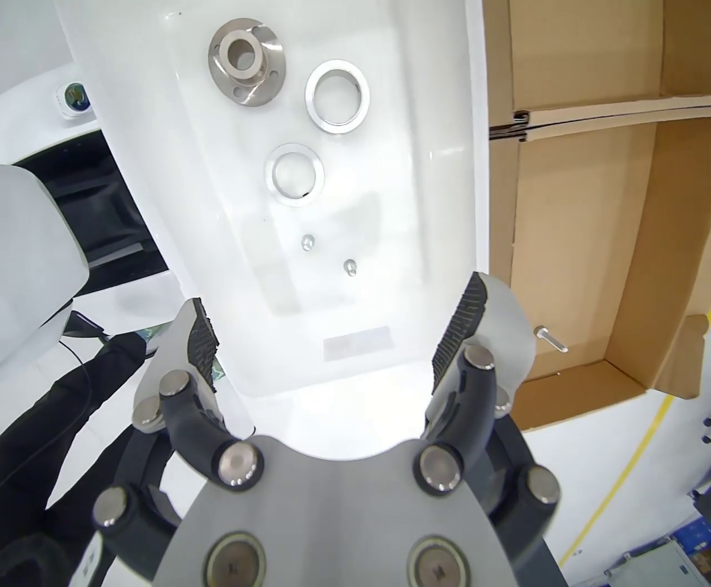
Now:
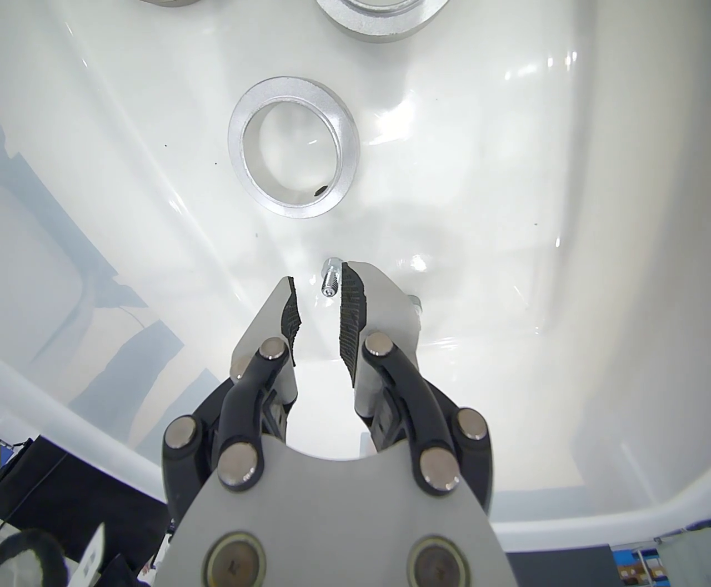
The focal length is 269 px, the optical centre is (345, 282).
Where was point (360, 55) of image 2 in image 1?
[326, 139]
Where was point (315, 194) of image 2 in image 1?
[302, 196]
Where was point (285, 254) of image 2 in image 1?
[280, 232]
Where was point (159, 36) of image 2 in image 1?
[236, 117]
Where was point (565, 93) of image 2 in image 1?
[409, 160]
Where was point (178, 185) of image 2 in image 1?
[225, 188]
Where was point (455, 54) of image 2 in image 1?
[364, 143]
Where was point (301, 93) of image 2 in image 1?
[303, 150]
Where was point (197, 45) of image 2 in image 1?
[254, 125]
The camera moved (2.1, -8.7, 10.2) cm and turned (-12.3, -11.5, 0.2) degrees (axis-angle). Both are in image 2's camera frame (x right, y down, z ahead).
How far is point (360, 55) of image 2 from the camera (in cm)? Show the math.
In image 1: (326, 139)
Lens distortion: too large to triangulate
Depth by eye ≈ 8.9 cm
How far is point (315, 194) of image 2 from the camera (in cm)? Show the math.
In image 1: (302, 196)
Lens distortion: small
Corrected for the turn = (302, 196) rotated by (12.3, 11.5, -0.2) degrees = (355, 128)
Disparity in y = 128 - 194 = -66 px
Pixels from centre = 128 - 282 = -154 px
Depth = (focal length × move down - pixels from centre × move ahead) / disparity = (269 × (-8.7) - (-154) × 10.2) / (-66) = (-2340.3 - (-1570.8)) / (-66) = -769.5 / (-66) = 11.7 cm
